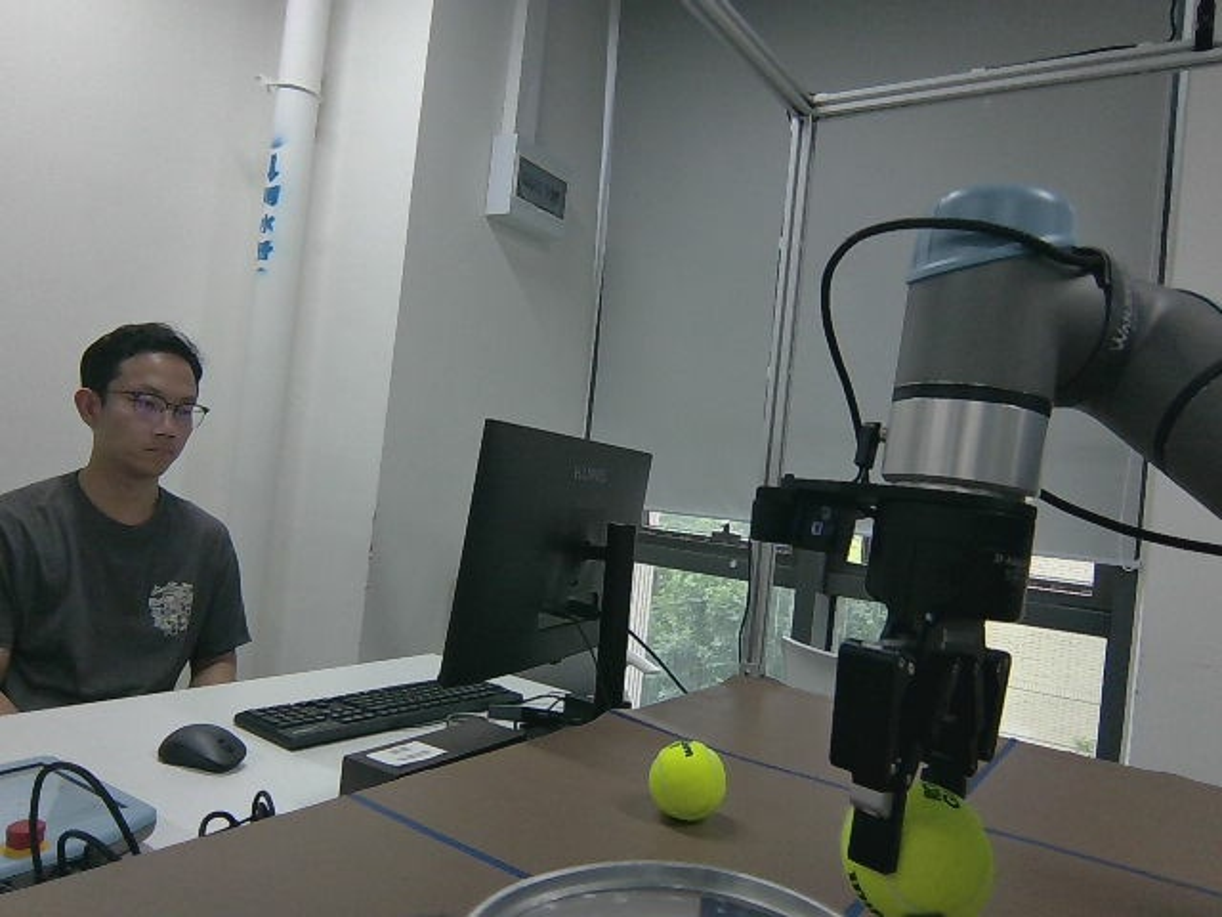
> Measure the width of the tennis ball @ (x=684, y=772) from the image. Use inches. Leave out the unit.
2.6
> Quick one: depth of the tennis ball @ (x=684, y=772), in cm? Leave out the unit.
76.4
